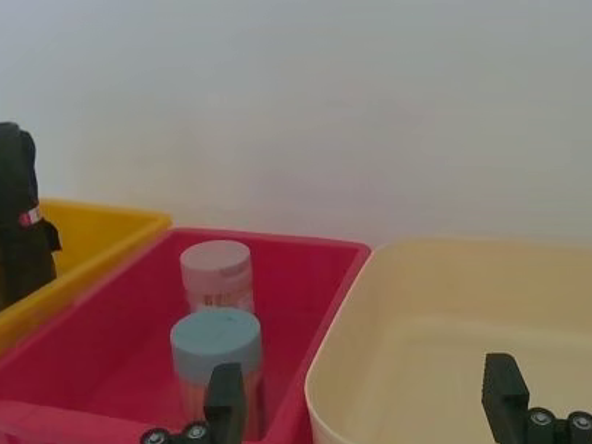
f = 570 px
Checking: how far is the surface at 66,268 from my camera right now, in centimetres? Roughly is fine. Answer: 56 centimetres
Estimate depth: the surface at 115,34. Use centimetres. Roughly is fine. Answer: 55 centimetres
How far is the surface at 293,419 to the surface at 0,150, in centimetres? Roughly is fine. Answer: 31 centimetres
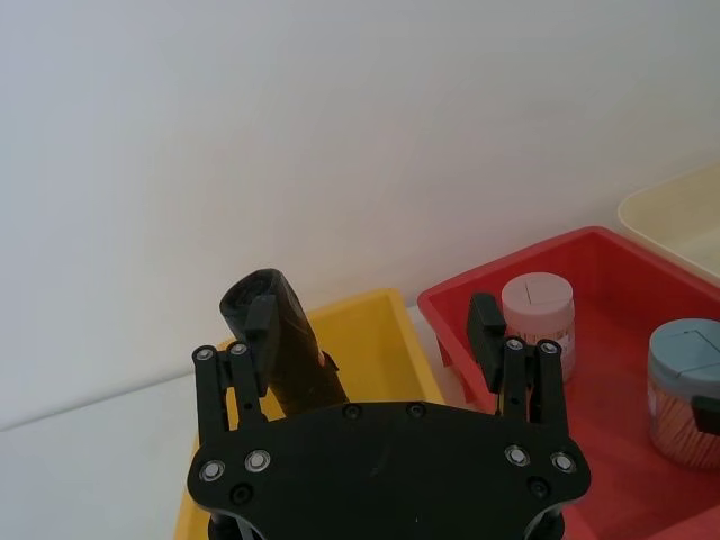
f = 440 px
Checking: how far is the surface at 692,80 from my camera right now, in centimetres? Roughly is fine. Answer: 44 centimetres
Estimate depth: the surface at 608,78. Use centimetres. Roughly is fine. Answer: 42 centimetres
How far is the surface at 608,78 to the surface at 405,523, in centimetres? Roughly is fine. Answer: 46 centimetres
